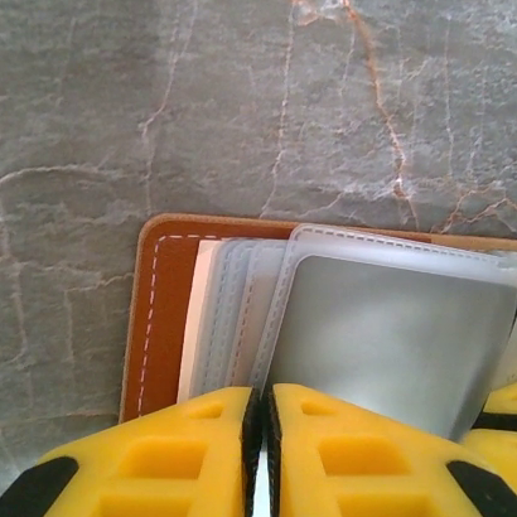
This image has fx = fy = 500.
- For a narrow frame that holds only half the photo, left or right, which half should go in so the grey-blue pocket leaf at (x=386, y=336) is excluded?
- left
- To move the leather cover at (x=159, y=310) toward the frame edge it is already nearest, should the wrist yaw left or right?
- right
- Which side edge, right or left, would the grey-blue pocket leaf at (x=386, y=336) leave the frame through if it took the shortest horizontal path out?
- right
